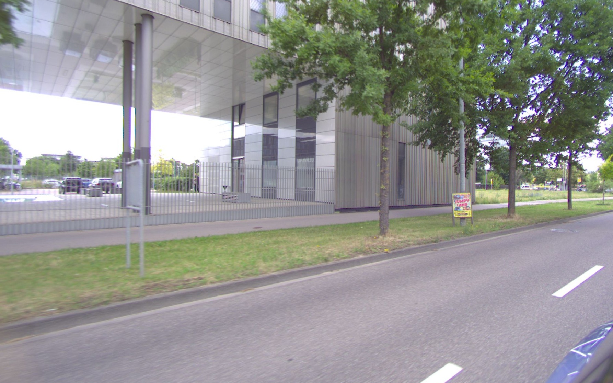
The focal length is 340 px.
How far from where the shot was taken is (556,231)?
11751 millimetres

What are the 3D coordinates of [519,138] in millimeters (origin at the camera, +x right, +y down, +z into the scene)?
(9609, -2296, 15238)

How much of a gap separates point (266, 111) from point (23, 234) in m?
15.4

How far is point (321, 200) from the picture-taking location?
17009 mm

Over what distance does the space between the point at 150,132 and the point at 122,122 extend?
3091mm

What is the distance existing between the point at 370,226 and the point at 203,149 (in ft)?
70.8

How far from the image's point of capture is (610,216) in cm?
1817

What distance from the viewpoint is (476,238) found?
9.84m

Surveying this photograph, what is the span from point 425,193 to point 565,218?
8491mm

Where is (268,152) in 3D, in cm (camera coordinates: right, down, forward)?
(-250, -246, 2238)

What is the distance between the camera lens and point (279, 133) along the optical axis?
21375mm

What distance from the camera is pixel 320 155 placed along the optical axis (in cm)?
1848

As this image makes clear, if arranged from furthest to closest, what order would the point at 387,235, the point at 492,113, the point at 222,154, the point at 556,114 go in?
the point at 222,154 > the point at 556,114 > the point at 492,113 > the point at 387,235

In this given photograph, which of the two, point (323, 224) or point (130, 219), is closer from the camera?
point (130, 219)

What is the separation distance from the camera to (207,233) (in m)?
10.6

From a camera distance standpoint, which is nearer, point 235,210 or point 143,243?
point 143,243

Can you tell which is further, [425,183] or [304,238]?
[425,183]

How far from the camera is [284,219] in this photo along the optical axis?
48.1 ft

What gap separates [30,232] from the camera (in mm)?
9824

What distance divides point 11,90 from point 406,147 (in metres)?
26.1

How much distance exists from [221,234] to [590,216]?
1930 cm

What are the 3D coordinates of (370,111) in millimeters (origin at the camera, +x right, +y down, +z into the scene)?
(1751, -2102, 9172)

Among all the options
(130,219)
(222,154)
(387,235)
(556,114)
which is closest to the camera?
(387,235)
